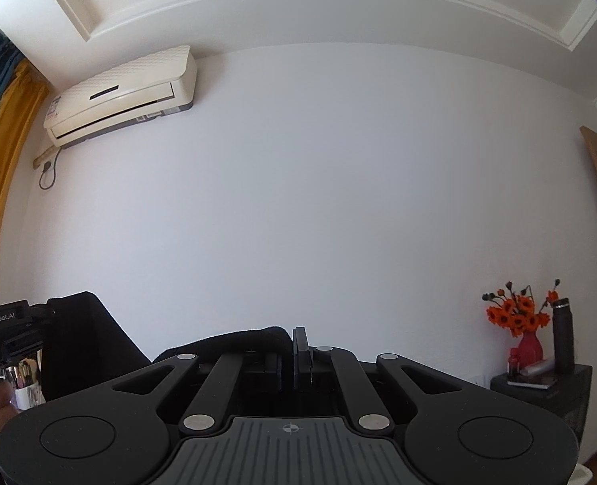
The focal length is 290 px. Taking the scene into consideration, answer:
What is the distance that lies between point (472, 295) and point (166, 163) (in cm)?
117.2

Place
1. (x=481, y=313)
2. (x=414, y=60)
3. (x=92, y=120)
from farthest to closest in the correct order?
(x=414, y=60) → (x=92, y=120) → (x=481, y=313)

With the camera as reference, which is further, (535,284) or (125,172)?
(125,172)

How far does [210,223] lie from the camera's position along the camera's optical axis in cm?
94.3

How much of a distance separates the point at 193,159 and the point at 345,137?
0.550 meters

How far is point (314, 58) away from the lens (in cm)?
113.3

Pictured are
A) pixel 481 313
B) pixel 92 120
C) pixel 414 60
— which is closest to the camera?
pixel 481 313

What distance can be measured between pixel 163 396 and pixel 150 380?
0.013 meters

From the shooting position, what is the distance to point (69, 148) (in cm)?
105.2

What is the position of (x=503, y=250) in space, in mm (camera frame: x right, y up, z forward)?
(736, -13, 883)

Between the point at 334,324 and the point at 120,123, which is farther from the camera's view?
the point at 120,123

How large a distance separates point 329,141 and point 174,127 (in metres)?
0.606

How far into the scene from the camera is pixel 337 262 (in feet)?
2.948

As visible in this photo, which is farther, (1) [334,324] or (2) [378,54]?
(2) [378,54]

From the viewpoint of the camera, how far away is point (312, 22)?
107.4cm

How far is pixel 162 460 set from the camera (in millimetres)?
40

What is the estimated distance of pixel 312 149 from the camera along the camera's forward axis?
100.3cm

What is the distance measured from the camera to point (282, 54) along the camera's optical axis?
3.748 feet

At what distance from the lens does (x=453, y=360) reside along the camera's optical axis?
79.9 centimetres

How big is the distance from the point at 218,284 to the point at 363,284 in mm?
443

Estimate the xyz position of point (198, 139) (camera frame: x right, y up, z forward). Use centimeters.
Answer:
(-37.1, 39.0, 102.9)

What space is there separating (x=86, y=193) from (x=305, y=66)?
3.465 feet

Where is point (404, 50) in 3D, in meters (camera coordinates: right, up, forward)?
(0.515, 0.932, 1.149)
